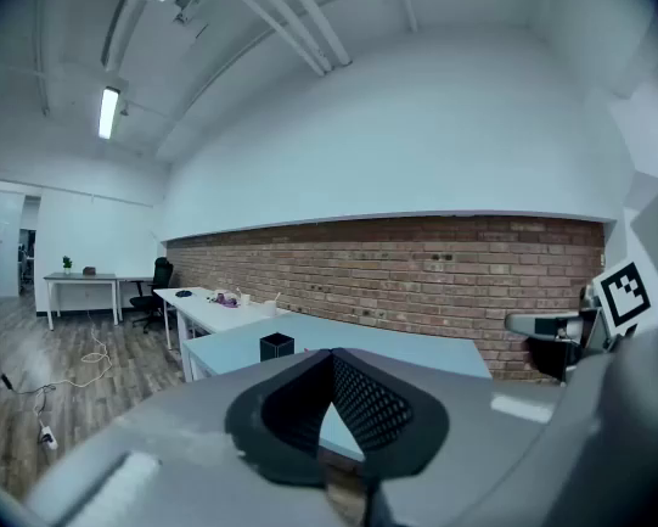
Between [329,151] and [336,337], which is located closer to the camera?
[336,337]

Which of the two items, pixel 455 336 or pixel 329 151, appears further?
pixel 329 151

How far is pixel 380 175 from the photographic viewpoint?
0.908 m

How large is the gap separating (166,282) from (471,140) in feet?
12.138

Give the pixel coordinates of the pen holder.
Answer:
(275, 345)

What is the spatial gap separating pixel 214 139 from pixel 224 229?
4.294 ft

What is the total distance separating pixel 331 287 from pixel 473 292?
0.820m

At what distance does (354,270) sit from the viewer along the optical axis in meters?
1.117

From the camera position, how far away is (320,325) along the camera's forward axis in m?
1.073

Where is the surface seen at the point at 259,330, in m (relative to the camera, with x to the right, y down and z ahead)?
(-0.372, 0.365, 0.930)

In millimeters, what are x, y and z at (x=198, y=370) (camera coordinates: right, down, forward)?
(-572, 484, 650)

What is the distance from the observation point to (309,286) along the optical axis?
4.168 ft

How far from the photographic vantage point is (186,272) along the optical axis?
2.271 metres

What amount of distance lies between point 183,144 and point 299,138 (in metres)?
2.548

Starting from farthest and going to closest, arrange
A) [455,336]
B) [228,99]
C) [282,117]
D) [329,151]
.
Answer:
[228,99] → [282,117] → [329,151] → [455,336]

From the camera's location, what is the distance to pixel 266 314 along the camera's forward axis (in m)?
1.180

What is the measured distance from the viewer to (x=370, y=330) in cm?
101.5

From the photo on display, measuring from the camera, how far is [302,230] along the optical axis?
1301 mm
